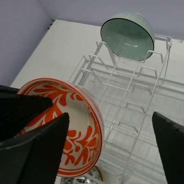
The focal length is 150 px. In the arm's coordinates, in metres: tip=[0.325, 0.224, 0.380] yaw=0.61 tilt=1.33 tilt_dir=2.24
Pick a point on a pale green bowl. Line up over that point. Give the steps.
Pale green bowl: pixel (128, 35)
Spot straight below the gripper: (139, 148)
Offset right in the picture ~ 0.012 m (measured in the arm's xy plane; from this camera angle, the point appears left of the landing spot)
Offset up in the picture ~ 0.203 m
Picture right, in the arm's axes = (cos(yaw), sin(yaw)) = (cos(0.61), sin(0.61)) = (0.820, 0.573)
Picture up, in the arm's axes = (-sin(yaw), cos(yaw)) = (-0.573, 0.820)
Move = offset right * picture right + offset up * picture up = 0.012 * (0.820, 0.573) + 0.203 * (-0.573, 0.820) = (-0.106, 0.173) m
New position = tip + move = (0.325, 0.224) + (-0.106, 0.173) = (0.219, 0.397) m
Distance to move = sqrt((-0.106)**2 + 0.173**2) = 0.203 m
Lined up already (within 0.02 m)? 0.203 >= 0.02, so no
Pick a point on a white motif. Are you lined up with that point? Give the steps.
White motif: pixel (79, 130)
Spot straight below the gripper: (139, 148)
Offset right in the picture ~ -0.056 m
Offset up in the picture ~ -0.006 m (measured in the arm's xy plane; from this camera angle, the point appears above the landing spot)
Picture right, in the arm's axes = (cos(yaw), sin(yaw)) = (cos(0.61), sin(0.61)) = (0.820, 0.573)
Picture up, in the arm's axes = (-sin(yaw), cos(yaw)) = (-0.573, 0.820)
Move = offset right * picture right + offset up * picture up = -0.056 * (0.820, 0.573) + (-0.006) * (-0.573, 0.820) = (-0.042, -0.037) m
New position = tip + move = (0.325, 0.224) + (-0.042, -0.037) = (0.283, 0.187) m
Distance to move = sqrt((-0.042)**2 + (-0.037)**2) = 0.056 m
Lined up (within 0.02 m)? 0.056 >= 0.02, so no
